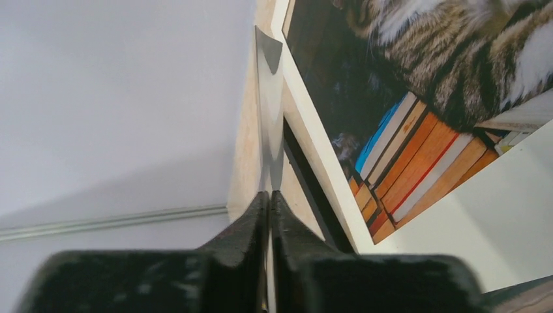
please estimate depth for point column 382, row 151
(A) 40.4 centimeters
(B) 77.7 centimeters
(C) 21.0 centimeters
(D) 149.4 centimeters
(C) 21.0 centimeters
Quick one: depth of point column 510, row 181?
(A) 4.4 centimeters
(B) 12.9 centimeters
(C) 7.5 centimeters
(B) 12.9 centimeters
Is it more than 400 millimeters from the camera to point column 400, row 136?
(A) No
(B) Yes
(A) No
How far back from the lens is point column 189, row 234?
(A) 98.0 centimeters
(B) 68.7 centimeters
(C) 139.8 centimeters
(A) 98.0 centimeters
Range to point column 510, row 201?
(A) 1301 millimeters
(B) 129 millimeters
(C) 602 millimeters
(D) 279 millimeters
(B) 129 millimeters
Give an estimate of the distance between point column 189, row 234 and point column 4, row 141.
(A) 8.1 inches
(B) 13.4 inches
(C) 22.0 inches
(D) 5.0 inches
(C) 22.0 inches
